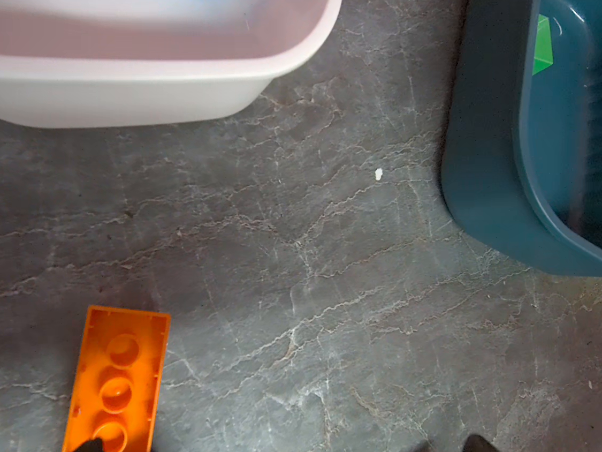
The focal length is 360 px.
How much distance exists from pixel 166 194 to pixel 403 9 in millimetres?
199

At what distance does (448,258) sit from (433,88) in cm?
10.9

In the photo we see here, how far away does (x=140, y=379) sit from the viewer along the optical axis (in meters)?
0.142

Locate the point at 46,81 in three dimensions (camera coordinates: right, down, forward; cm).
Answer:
(-7.0, -3.7, 9.8)

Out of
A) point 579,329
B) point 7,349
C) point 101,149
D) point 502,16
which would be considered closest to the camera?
point 7,349

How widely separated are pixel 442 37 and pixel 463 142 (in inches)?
3.48

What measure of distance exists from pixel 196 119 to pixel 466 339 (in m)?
0.205

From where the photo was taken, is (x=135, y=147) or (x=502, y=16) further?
(x=502, y=16)

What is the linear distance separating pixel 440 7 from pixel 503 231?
159 millimetres

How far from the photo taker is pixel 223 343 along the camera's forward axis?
0.171 m

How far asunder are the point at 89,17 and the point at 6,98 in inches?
2.67

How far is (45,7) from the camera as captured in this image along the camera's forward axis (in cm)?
15.8

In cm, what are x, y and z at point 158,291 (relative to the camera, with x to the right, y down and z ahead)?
(-6.6, 2.9, 16.2)

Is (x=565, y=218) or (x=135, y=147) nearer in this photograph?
(x=135, y=147)

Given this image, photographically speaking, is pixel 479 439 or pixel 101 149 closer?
pixel 479 439

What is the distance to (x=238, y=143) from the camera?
191 mm

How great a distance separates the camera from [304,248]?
0.198 meters

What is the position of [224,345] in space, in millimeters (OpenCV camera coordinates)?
(-38, 54, 171)

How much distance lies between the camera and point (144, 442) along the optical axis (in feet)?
0.455

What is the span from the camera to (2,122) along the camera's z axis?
14.7 centimetres

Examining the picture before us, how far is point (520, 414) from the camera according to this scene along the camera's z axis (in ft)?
0.812

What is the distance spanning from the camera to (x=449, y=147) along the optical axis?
23.8 centimetres

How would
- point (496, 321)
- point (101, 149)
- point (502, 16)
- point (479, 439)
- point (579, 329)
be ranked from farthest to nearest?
1. point (579, 329)
2. point (496, 321)
3. point (502, 16)
4. point (101, 149)
5. point (479, 439)
